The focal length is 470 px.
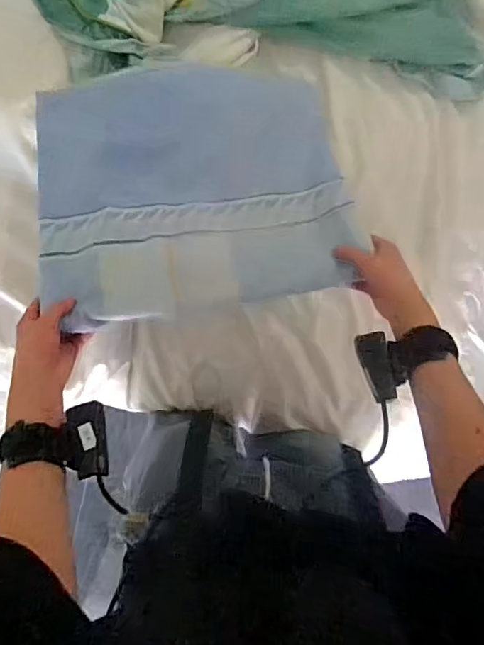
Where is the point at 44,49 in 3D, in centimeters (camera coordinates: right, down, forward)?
(-28.0, -38.7, 60.3)

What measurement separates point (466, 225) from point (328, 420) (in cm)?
35.7

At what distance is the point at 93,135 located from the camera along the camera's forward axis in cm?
53.3

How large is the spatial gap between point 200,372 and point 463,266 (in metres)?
0.426

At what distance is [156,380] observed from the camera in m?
0.727

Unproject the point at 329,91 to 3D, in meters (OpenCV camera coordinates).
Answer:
(0.130, -0.341, 0.643)

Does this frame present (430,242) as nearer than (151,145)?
No

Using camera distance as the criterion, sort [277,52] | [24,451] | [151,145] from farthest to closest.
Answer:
[277,52], [151,145], [24,451]

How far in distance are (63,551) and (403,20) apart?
2.464 feet

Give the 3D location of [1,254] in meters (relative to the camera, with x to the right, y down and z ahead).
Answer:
(-0.337, -0.098, 0.642)

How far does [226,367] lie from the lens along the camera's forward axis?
722 millimetres

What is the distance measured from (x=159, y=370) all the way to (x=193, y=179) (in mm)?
294

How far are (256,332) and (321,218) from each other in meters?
0.204

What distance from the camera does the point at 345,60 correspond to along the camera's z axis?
63.0cm

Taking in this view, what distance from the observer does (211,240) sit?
50.8 centimetres

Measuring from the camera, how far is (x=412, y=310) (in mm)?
489

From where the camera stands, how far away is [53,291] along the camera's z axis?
0.525 metres

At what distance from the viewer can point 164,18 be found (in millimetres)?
586

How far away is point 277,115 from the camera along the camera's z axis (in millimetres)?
573

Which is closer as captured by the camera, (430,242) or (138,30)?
(138,30)

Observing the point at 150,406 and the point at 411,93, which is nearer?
the point at 411,93

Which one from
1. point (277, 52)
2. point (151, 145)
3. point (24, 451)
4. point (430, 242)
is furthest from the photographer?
point (430, 242)

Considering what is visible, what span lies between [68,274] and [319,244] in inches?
11.77
